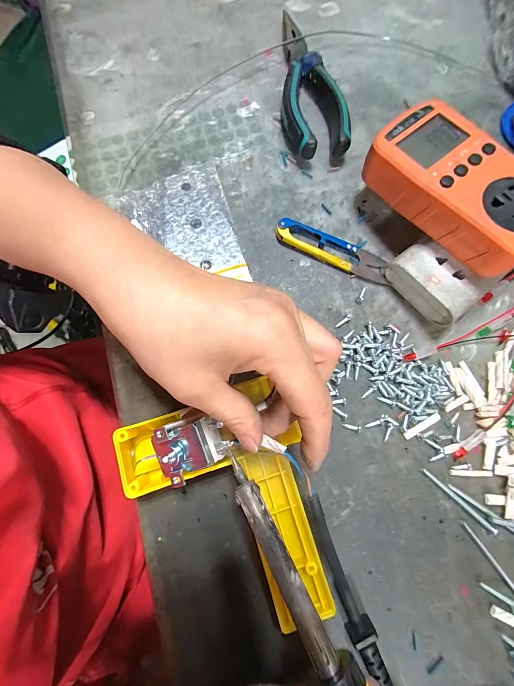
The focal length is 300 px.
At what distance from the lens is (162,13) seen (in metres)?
0.284

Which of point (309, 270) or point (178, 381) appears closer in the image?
point (178, 381)

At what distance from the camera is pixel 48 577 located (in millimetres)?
217

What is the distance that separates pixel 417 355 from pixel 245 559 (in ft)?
0.626

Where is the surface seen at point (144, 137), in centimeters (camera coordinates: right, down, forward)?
(-9.7, -17.7, 25.5)

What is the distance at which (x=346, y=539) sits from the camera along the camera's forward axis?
0.676 ft

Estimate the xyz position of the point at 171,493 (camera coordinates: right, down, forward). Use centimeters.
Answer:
(-5.9, 10.4, 20.6)

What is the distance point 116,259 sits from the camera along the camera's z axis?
13.3cm

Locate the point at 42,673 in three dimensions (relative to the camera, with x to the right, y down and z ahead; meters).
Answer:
(-0.121, 0.186, 0.167)

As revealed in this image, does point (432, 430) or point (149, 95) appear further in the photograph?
point (149, 95)

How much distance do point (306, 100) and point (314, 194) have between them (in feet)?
0.319

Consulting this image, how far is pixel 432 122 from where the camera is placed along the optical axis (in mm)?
211

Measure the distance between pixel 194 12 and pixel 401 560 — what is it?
19.93 inches

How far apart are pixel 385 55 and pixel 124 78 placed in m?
0.248

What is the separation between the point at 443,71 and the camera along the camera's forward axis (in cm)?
28.6

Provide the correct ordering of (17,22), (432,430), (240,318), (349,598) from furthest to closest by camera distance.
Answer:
(17,22) > (432,430) > (349,598) > (240,318)

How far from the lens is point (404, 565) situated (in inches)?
8.03

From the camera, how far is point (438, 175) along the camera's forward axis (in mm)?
197

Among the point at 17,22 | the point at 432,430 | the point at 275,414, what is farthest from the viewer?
the point at 17,22

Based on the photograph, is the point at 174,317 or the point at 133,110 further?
the point at 133,110

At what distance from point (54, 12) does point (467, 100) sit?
15.63 inches

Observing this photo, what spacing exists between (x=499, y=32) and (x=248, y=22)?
23.9 centimetres

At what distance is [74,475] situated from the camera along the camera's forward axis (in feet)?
0.915
